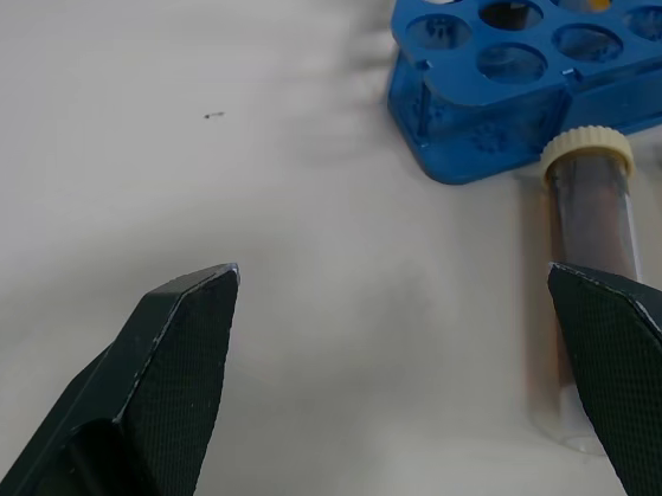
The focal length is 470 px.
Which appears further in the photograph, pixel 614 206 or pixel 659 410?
pixel 614 206

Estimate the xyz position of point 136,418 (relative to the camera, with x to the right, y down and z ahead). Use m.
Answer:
(-0.025, 0.022, 0.061)

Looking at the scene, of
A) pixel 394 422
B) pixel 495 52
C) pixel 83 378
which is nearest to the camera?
pixel 83 378

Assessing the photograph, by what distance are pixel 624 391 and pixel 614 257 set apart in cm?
9.0

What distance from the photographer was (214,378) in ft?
0.287

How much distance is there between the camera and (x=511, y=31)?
0.186 m

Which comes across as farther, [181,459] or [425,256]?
[425,256]

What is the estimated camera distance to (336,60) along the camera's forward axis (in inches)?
9.86

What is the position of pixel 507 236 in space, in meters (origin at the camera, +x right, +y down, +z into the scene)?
(0.069, -0.005, 0.181)

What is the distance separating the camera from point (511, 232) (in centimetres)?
18.1

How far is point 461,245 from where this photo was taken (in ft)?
0.588

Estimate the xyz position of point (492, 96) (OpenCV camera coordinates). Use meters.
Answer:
(0.058, -0.055, 0.165)

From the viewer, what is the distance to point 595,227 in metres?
0.155

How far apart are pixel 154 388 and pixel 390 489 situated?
0.093 meters

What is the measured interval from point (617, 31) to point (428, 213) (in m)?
0.107

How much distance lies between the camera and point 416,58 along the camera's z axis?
178 millimetres

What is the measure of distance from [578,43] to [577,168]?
0.063 meters

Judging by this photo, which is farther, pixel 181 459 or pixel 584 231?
pixel 584 231

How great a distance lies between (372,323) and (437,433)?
4.1 cm

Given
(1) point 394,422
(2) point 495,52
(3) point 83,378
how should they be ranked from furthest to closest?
(2) point 495,52 > (1) point 394,422 > (3) point 83,378

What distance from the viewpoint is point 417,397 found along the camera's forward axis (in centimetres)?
14.7

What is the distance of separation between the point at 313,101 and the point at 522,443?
0.581 feet

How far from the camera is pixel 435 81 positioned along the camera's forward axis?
0.171 meters
